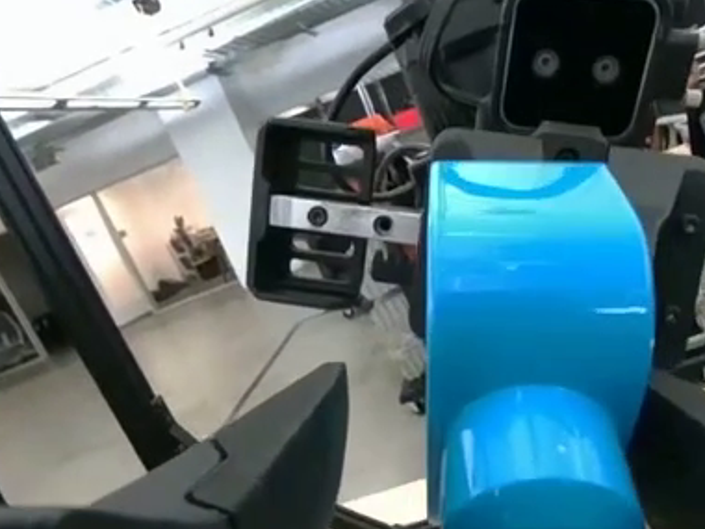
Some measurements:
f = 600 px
Let me know the depth of the surface at (x=472, y=383). (Unit: cm) Number only. -> 8.4
Give me the range from the camera to the surface at (x=468, y=171). (Unit: cm) Number only. -> 10.2
How distant is the surface at (x=468, y=171) from the surface at (x=223, y=47)? (Unit: cm) Number only. -> 522.1
In this image, is the surface at (x=579, y=366) over 20 cm away from the camera? -> no
Does the camera see the surface at (x=125, y=379) at a greater distance than the surface at (x=130, y=173)? -> no
Give an estimate of the distance between the surface at (x=130, y=173) and the surface at (x=472, y=383). (Unit: cm) Number only. -> 540.9
How much distance separates the camera from the surface at (x=154, y=95)? (Unit: cm) Number only. -> 499.5
